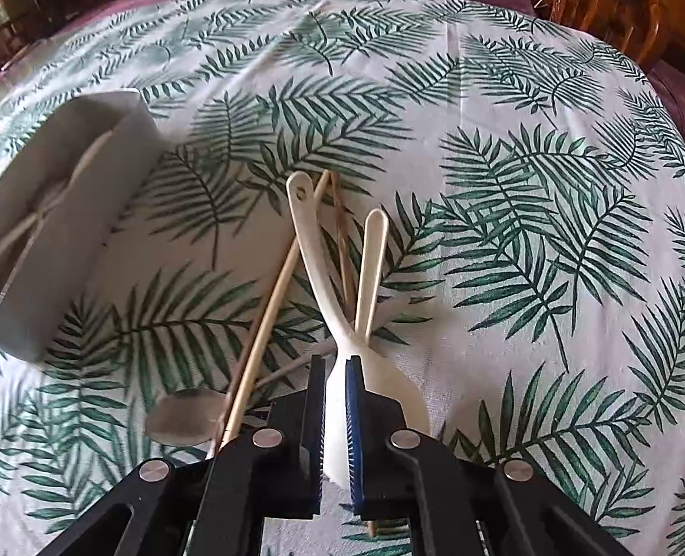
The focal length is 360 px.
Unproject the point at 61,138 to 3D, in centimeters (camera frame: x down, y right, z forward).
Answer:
(-12.7, -25.4, 23.8)

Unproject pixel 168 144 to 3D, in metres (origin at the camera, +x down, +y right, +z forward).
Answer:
(-0.109, -0.141, 0.257)

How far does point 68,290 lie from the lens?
187mm

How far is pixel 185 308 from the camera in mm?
188

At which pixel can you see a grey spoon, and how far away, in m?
(184,417), 0.159 m

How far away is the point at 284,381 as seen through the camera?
0.169 meters

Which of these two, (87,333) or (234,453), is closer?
(234,453)

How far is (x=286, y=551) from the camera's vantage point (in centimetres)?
12.9

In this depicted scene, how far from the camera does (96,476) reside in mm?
141

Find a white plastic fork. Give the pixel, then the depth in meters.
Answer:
[372, 274], 0.189 meters

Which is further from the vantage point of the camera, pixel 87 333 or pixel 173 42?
pixel 173 42

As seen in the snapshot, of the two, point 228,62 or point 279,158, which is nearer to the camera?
point 279,158

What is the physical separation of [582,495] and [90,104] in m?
0.444

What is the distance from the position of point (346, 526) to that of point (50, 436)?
0.178 meters

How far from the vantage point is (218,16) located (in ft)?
1.318

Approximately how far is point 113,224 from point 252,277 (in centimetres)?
12.0

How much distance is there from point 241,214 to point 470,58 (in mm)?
288

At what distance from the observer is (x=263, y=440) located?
7.6 cm

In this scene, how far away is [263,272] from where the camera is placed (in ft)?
0.648
